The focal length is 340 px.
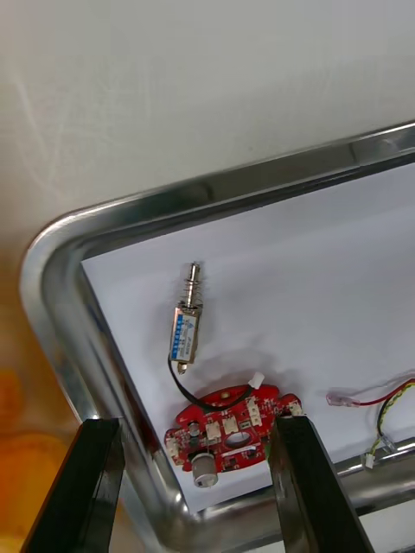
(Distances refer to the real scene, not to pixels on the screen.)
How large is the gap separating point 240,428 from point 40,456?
0.127 metres

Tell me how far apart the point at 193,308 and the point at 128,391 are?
7.0 cm

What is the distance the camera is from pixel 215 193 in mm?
145

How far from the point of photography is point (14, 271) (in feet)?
0.572

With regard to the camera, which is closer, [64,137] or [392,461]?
[64,137]

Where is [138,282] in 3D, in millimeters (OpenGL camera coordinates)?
(-33, -8, -183)

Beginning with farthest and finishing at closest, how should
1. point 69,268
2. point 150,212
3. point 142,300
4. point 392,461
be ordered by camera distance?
1. point 392,461
2. point 142,300
3. point 69,268
4. point 150,212

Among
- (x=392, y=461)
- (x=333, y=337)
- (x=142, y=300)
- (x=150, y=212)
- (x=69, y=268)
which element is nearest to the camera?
(x=150, y=212)

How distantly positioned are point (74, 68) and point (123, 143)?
0.119ft

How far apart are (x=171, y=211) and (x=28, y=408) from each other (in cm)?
15.4

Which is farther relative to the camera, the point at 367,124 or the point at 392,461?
the point at 392,461

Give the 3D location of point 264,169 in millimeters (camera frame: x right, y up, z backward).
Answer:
(27, 42, -143)

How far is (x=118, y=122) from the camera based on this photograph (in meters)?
0.157

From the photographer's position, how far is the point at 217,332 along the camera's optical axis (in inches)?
7.94

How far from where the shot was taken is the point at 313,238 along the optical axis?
19.0cm

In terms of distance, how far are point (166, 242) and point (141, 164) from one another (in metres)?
0.041

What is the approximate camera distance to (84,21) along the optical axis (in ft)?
0.465

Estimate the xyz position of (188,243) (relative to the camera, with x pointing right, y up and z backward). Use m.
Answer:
(-0.006, 0.013, -0.180)

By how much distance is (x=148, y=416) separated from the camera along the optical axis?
21.6 centimetres

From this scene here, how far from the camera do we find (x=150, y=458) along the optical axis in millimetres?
224

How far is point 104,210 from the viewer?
0.141 metres

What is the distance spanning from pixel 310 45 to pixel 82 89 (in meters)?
0.108

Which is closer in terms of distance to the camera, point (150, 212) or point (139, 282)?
point (150, 212)
